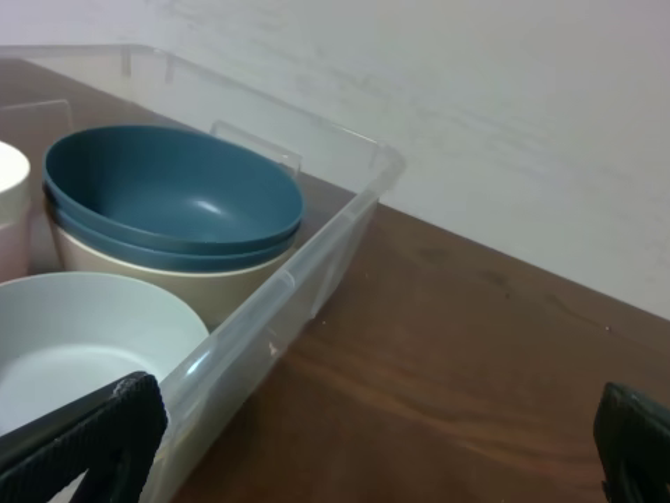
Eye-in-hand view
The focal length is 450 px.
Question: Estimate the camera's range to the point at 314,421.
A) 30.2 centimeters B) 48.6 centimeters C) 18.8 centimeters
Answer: A)

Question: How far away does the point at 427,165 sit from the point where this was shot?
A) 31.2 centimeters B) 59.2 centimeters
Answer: B)

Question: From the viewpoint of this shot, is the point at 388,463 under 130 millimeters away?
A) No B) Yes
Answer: A)

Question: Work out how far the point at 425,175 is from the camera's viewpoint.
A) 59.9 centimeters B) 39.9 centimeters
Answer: A)

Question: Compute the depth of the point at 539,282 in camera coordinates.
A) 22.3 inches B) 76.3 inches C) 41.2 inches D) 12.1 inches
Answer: A)

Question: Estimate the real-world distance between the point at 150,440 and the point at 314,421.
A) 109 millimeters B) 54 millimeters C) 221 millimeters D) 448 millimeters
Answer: C)

